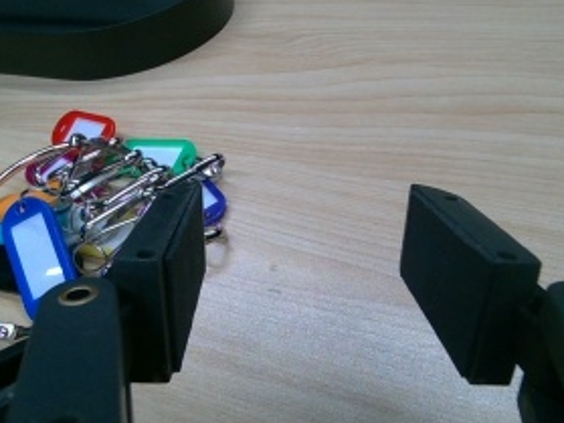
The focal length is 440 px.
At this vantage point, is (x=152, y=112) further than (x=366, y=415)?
Yes

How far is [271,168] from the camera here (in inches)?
7.56

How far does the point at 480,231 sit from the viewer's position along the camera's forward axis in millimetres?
80

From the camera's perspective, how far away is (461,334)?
80mm

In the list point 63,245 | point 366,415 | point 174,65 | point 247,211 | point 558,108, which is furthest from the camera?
point 174,65

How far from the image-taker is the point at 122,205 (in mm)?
165

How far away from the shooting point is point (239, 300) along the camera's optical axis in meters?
0.152

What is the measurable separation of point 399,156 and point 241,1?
186 millimetres

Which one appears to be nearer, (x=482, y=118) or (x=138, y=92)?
(x=482, y=118)

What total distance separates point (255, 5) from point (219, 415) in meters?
0.264

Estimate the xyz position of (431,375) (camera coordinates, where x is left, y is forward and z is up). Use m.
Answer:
(-0.044, 0.130, -0.048)

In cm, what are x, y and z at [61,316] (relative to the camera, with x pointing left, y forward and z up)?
(3.2, 6.2, -1.5)

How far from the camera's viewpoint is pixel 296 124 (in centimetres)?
21.0

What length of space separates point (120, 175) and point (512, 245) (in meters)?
0.146

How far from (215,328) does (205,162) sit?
6.6 cm

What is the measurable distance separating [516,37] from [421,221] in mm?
202

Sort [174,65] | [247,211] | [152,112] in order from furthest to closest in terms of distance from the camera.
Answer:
[174,65] > [152,112] > [247,211]

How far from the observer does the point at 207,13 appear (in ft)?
0.854

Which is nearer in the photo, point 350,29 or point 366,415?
point 366,415

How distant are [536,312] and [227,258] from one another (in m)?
0.111

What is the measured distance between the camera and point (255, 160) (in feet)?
0.644

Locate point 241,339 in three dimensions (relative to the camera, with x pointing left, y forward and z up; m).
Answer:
(0.013, 0.142, -0.041)

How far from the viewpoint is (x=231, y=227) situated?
0.567 feet
